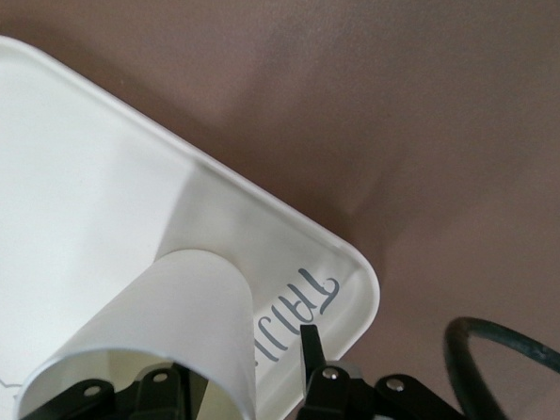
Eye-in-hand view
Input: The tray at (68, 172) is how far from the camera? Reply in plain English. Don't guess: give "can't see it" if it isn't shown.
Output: About 6.8 inches.
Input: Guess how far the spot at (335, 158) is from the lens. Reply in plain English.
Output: Around 6.6 inches.
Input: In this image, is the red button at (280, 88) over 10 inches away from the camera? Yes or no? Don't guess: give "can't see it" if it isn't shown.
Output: can't see it
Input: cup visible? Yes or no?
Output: yes
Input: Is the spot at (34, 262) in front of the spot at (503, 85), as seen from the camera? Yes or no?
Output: no
